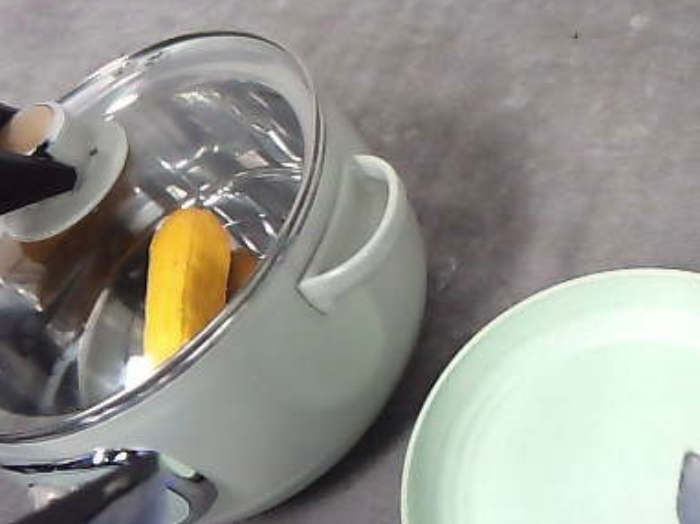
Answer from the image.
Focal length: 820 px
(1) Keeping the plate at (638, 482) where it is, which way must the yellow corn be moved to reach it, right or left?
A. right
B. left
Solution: A
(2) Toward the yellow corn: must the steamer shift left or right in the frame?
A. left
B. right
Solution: A
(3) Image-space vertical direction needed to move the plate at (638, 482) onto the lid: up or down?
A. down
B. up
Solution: B
